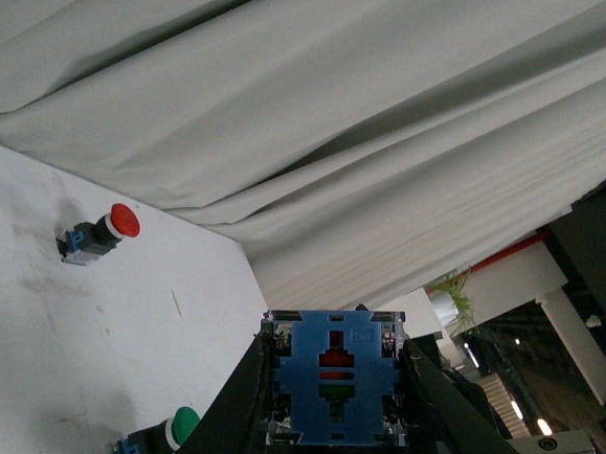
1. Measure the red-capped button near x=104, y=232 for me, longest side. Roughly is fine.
approx. 86 mm
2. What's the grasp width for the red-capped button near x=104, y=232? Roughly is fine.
approx. 34 mm
